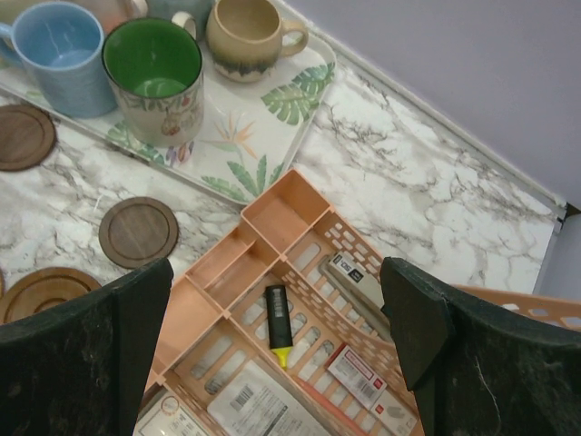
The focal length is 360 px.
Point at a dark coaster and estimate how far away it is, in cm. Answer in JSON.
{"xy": [138, 231], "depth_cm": 42.8}
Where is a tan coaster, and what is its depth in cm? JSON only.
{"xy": [49, 286], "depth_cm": 38.7}
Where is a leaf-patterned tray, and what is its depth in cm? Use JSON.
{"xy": [247, 143], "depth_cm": 49.3}
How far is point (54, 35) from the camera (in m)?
0.42
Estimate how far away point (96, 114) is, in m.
0.45
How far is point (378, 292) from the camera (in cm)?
43.0
